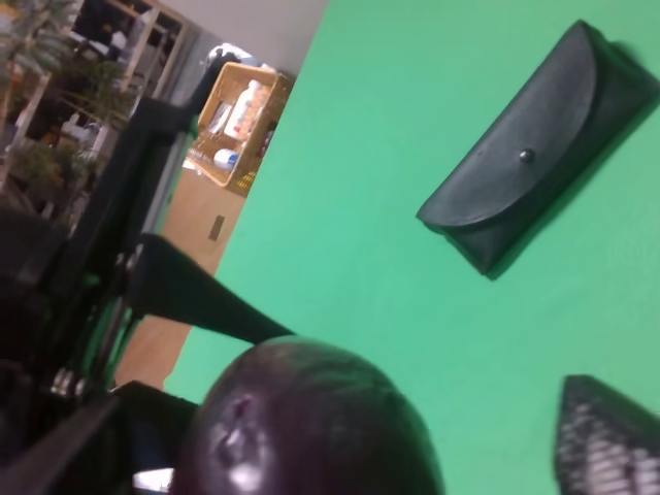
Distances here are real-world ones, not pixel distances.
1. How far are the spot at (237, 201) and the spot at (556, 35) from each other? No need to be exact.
approx. 1.73 m
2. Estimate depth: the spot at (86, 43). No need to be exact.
approx. 3.39 m
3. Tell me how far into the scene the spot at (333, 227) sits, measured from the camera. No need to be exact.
approx. 0.59 m
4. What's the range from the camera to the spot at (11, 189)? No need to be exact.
approx. 3.20 m
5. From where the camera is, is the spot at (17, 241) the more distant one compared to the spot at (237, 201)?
no
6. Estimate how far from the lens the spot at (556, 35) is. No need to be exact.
approx. 0.45 m
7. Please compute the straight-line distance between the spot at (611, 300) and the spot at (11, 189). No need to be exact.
approx. 3.38 m
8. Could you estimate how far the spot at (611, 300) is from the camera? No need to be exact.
approx. 0.35 m
